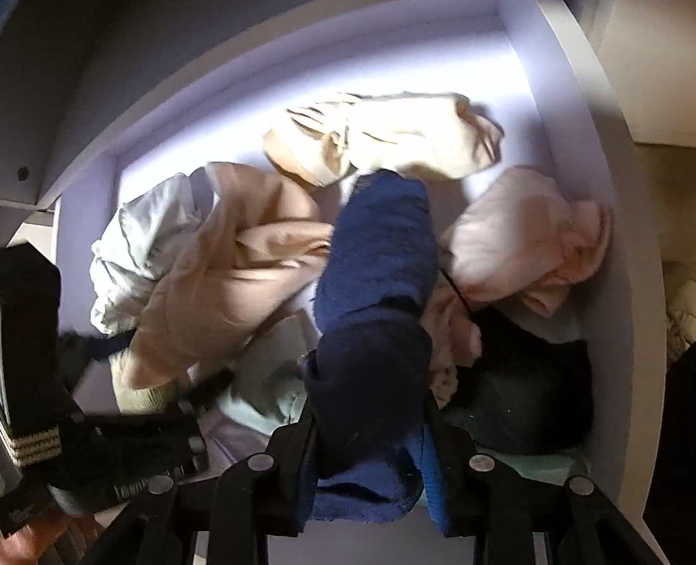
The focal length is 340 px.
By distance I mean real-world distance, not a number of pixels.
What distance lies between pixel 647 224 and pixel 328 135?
0.652 feet

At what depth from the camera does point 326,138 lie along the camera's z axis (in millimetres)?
216

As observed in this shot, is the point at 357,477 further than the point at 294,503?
Yes

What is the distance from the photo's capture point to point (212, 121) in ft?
0.92

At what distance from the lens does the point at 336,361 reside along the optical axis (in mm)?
104

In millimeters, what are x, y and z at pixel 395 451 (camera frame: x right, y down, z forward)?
(13, 49, 89)

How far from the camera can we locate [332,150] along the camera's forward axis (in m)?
0.22

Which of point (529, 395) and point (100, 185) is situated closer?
point (529, 395)

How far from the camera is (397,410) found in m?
0.09

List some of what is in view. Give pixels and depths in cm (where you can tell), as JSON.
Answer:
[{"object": "cream garment", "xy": [388, 136], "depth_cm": 19.9}, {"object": "dark blue cloth", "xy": [377, 278], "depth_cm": 11.9}, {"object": "white drawer", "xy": [580, 108]}]

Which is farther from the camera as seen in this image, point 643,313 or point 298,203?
point 298,203

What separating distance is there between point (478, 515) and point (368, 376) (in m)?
0.05

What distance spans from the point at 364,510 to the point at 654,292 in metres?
0.15

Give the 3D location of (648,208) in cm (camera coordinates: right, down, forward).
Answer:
(13.9, -3.8, 10.8)

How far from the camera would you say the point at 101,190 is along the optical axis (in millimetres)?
318

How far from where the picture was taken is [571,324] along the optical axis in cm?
18.2

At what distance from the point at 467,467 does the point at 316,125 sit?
0.22 metres

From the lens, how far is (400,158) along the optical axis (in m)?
0.20
